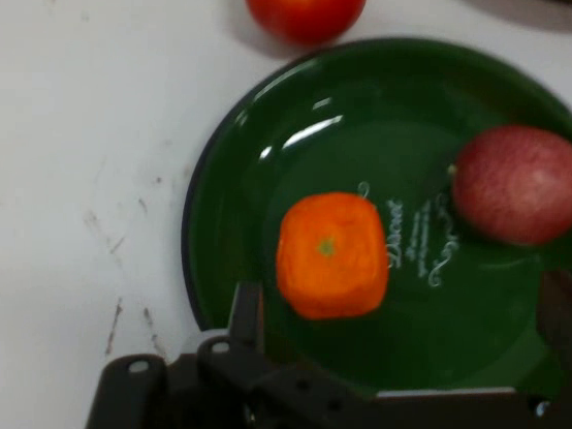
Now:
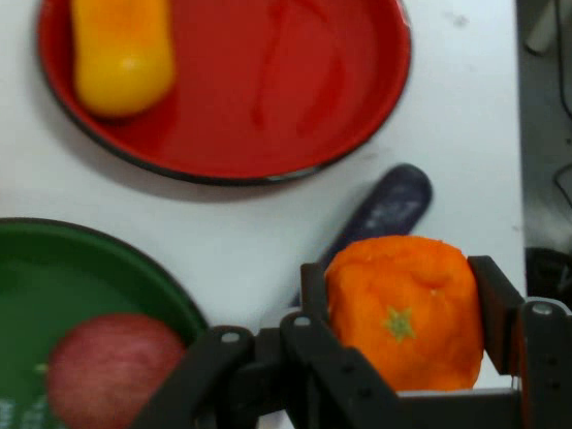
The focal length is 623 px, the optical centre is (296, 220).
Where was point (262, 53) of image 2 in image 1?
out of view
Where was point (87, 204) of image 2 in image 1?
[456, 29]
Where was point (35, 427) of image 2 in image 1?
[424, 226]
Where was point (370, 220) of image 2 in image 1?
out of view
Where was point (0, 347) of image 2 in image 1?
[391, 155]
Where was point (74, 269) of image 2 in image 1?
[459, 87]
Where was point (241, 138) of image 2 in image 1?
out of view
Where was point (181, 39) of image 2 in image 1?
out of view
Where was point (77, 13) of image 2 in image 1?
out of view
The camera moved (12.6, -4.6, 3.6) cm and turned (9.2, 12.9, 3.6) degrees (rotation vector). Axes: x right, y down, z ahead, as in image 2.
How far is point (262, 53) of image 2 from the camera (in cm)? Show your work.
Match in image 1: out of view, so can't triangulate
Depth ≈ 43.5 cm
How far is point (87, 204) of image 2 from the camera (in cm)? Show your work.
Match in image 1: (456, 29)
Lens distortion: small
With the camera's turn undone = (456, 29) rotated by (-9.2, -12.9, -3.6) degrees = (301, 134)
Parallax in x = 301 - 87 = 214 px
Pixels from centre = 301 - 296 = 5 px
Depth = (focal length × move right - pixels from centre × move ahead) / parallax = (623 × 12.6 - 5 × 3.6) / 214 = (7849.8 - 18) / 214 = 7831.8 / 214 = 36.6 cm
